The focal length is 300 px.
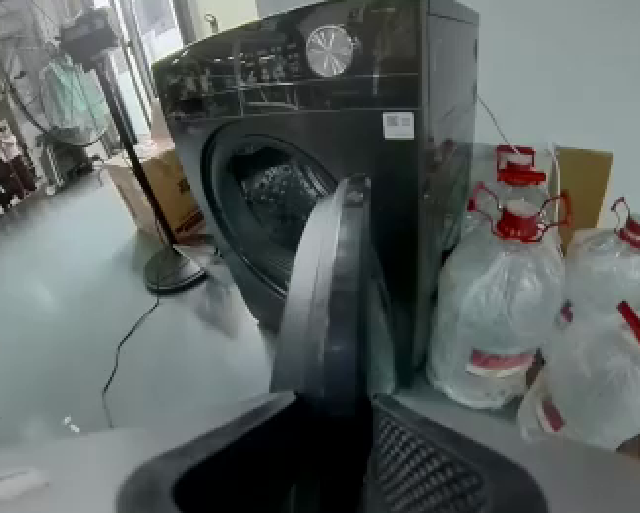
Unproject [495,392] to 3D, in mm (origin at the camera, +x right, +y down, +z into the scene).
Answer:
(424, 333, 618)

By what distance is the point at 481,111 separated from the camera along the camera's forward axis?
809 millimetres

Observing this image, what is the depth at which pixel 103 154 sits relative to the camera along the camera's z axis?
341.8 centimetres

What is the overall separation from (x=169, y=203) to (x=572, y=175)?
1.750 m

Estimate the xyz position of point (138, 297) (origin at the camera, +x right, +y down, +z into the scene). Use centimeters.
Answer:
(-85.4, 19.4, 127.7)

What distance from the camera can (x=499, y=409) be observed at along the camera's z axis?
656 mm

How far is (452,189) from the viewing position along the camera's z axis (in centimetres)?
50.9

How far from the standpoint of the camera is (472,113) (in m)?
0.507

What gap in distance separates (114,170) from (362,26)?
1.686 meters

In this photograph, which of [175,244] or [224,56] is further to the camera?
[175,244]

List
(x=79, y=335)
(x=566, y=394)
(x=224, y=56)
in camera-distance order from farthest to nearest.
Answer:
(x=79, y=335), (x=566, y=394), (x=224, y=56)

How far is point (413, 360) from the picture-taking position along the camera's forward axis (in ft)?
2.140

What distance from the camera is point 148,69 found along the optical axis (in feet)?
7.227

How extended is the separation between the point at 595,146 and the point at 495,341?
2.543ft

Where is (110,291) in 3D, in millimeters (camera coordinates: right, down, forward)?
(-1063, 181, 1340)

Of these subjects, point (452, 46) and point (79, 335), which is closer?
point (452, 46)

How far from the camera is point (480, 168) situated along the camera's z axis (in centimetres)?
71.3

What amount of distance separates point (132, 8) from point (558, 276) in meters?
3.271

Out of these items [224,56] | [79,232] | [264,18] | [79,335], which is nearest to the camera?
[264,18]

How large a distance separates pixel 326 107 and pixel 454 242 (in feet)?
1.427

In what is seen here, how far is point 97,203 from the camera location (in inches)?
93.56

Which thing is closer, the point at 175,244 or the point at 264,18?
the point at 264,18

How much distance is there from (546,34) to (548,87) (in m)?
0.164
